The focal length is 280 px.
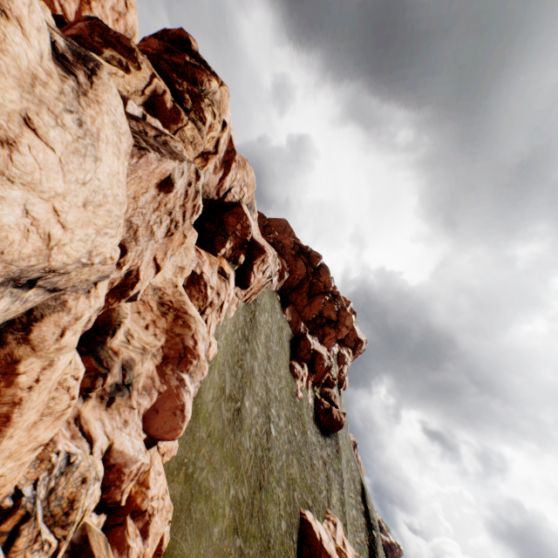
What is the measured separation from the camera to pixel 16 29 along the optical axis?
219 cm

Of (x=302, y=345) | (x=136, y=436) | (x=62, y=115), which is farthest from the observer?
(x=302, y=345)

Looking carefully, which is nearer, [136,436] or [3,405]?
[3,405]

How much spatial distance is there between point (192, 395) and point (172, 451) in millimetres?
5522

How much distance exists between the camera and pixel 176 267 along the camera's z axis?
16500 millimetres

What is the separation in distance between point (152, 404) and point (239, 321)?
17.1 metres

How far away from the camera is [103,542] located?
9.12m

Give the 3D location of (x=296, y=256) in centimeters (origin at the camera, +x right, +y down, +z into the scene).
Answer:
(313, -409, 5131)

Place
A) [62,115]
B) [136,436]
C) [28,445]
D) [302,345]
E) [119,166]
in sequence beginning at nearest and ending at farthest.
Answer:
[62,115] → [119,166] → [28,445] → [136,436] → [302,345]

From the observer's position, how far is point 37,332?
390 cm

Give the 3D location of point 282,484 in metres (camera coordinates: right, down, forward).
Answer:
(0.43, 22.71, 30.86)

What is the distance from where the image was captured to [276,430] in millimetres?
33406

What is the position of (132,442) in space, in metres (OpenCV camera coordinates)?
(-5.72, 6.37, 10.87)

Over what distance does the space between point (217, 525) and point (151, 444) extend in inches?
504

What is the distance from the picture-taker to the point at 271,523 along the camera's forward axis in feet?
86.3

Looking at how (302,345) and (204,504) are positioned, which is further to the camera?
(302,345)

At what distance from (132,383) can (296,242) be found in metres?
43.8

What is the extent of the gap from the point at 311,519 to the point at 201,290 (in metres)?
30.8

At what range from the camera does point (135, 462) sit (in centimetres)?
1068

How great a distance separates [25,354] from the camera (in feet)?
12.5

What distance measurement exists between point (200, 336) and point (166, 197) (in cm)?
859

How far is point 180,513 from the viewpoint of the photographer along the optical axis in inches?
645
